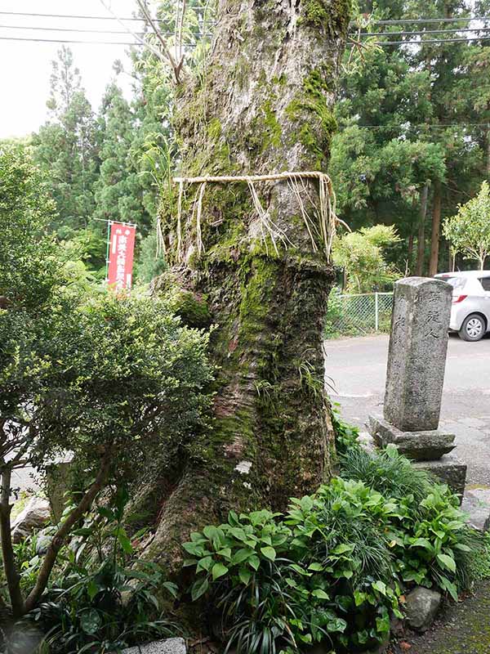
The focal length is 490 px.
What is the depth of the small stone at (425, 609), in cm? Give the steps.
Edge pixels: (421, 586), (421, 632)
Actual size ≈ 23.7 cm
Size in pixels = 632 − 586 = 46 px
Distance = focal length × actual size / size in pixels = 490 × 23.7 / 46 = 252.5 cm
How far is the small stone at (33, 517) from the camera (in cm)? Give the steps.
Edge pixels: (47, 500), (14, 542)
Actual size ≈ 35.6 cm
Size in pixels = √((47 − 14)² + (542 − 500)²) = 53 px
Distance = focal length × actual size / size in pixels = 490 × 35.6 / 53 = 329.1 cm
